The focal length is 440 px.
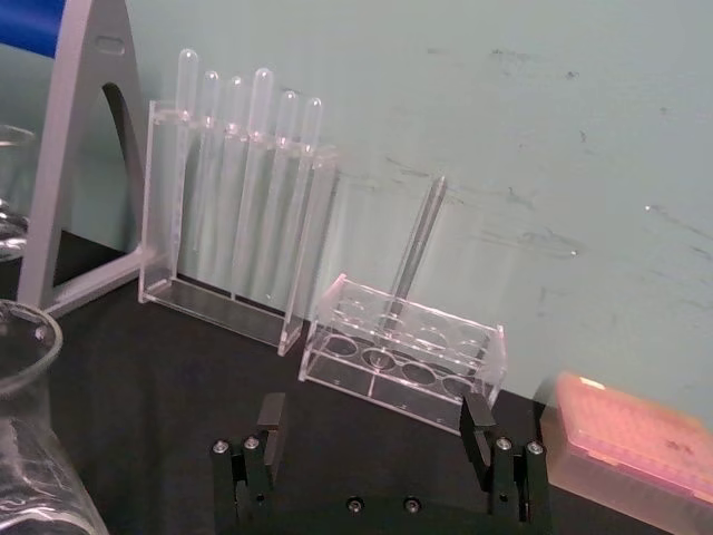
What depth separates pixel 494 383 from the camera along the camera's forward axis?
1.107 feet

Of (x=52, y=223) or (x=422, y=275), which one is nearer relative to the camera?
(x=52, y=223)

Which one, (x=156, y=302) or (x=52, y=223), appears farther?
(x=156, y=302)

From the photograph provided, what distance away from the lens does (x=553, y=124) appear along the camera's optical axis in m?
0.341

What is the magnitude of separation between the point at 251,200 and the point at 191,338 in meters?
0.140

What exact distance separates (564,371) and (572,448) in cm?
10.7

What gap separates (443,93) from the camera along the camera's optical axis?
35.5 cm

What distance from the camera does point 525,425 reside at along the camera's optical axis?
38.9 centimetres

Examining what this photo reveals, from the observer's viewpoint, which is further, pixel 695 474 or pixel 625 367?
pixel 625 367

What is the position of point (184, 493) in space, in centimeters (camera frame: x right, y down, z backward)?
(-10.0, 13.4, -25.8)

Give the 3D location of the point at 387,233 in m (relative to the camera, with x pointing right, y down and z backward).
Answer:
(0.031, -0.032, -0.409)

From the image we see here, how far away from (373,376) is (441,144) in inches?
8.13

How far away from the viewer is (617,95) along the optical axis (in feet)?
1.058

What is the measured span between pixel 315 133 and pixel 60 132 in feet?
0.623

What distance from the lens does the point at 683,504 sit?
1.001 ft

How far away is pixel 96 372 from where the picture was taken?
1.072 feet

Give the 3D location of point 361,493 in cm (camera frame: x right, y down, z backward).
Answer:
(0.5, 14.9, -28.9)

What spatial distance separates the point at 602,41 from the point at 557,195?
114 millimetres

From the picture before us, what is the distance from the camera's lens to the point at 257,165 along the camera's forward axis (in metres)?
0.405

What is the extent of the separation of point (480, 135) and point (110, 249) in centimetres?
41.5

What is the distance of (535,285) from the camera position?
1.271 ft
